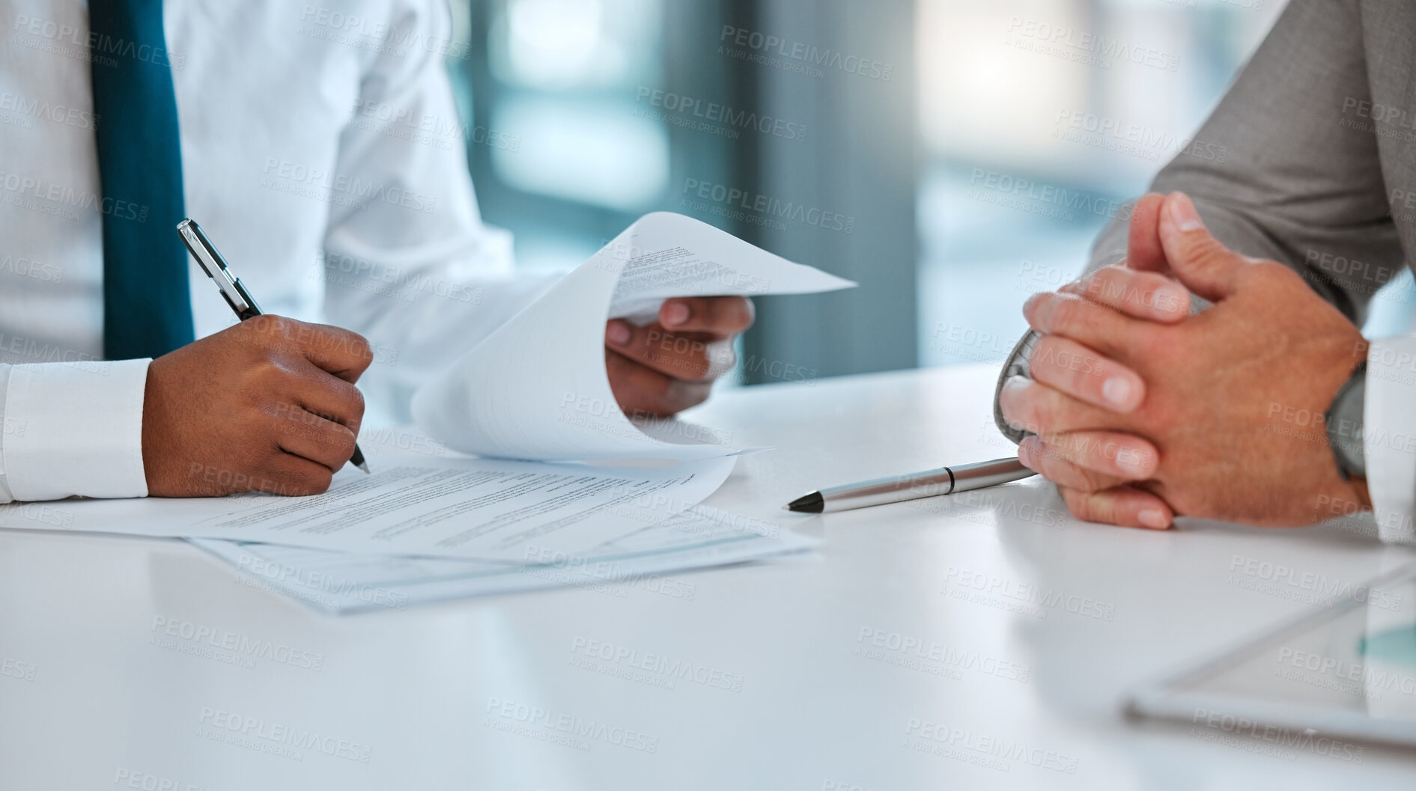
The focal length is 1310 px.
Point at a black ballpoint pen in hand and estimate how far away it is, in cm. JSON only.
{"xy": [231, 287], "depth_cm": 61.3}
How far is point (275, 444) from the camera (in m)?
0.581
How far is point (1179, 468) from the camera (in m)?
0.505
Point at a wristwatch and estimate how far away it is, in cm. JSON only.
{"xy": [1348, 426], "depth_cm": 48.7}
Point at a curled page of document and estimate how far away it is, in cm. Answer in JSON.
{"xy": [567, 349], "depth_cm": 54.3}
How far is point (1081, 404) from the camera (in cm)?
53.4
